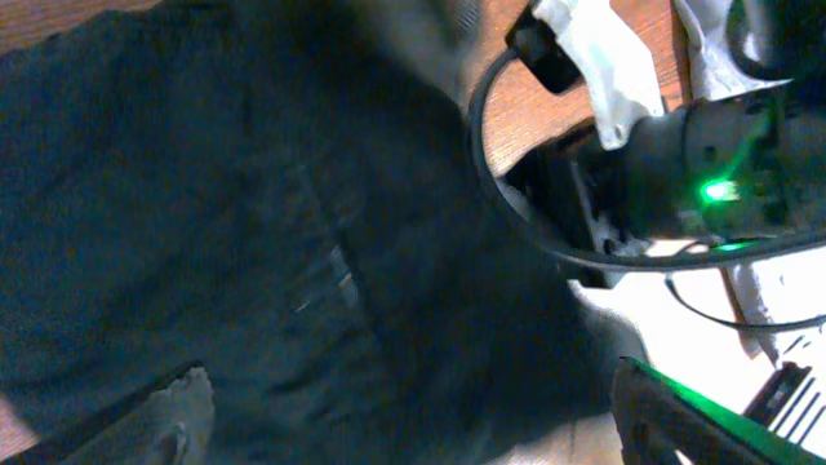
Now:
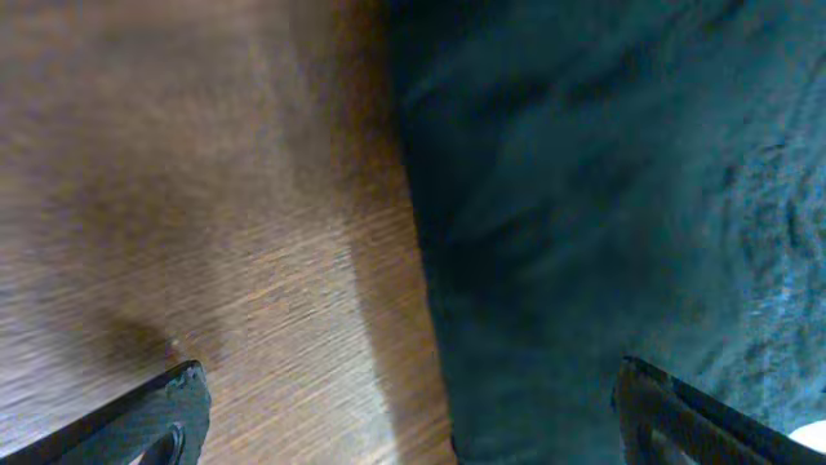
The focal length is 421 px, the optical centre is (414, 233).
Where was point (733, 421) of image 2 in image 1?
on the gripper
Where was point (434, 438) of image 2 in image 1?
hidden
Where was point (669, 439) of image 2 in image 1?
on the gripper
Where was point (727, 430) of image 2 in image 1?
on the gripper
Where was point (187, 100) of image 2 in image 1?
out of view
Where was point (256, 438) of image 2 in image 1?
out of view
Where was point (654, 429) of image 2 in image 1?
on the gripper
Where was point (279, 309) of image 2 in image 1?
out of view
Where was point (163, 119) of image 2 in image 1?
out of view
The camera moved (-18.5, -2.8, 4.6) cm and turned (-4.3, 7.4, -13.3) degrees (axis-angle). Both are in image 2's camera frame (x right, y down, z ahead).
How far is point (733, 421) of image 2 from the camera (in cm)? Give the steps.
In image 1: it moves with the camera, so can't triangulate
Estimated depth ≈ 6.5 cm
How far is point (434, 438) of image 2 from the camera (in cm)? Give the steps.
In image 1: hidden, so can't triangulate
Estimated depth ≈ 15.7 cm
